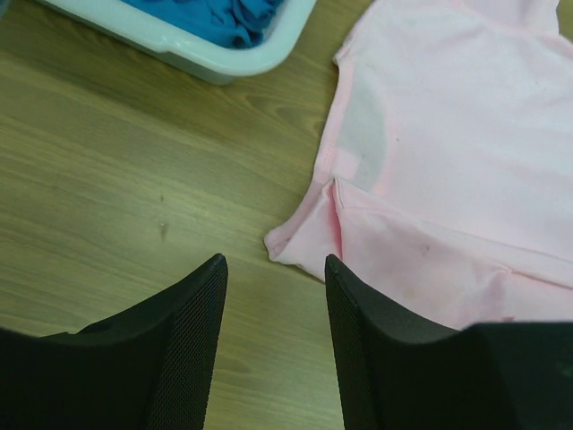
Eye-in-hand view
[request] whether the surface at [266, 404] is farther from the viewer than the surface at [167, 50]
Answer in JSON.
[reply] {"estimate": true}
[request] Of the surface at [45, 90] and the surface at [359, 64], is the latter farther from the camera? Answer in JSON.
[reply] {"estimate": true}
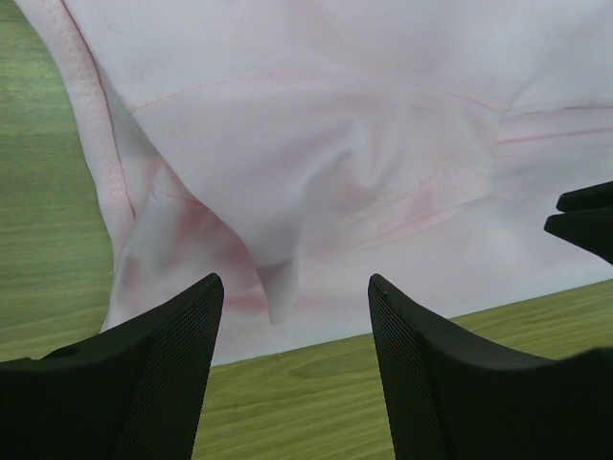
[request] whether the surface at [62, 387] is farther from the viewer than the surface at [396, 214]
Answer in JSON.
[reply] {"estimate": false}
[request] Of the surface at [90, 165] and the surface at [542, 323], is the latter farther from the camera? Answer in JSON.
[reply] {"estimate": true}
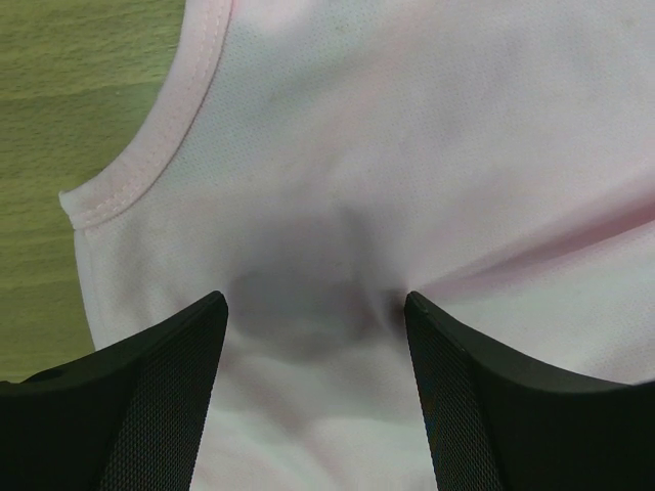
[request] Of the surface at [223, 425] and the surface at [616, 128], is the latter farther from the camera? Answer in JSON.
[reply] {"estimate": false}
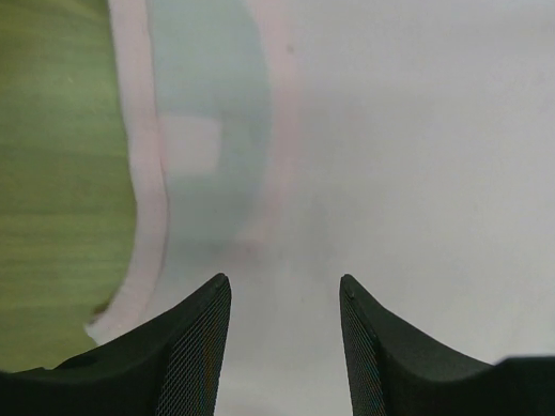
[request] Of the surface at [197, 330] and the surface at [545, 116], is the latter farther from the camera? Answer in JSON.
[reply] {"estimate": true}
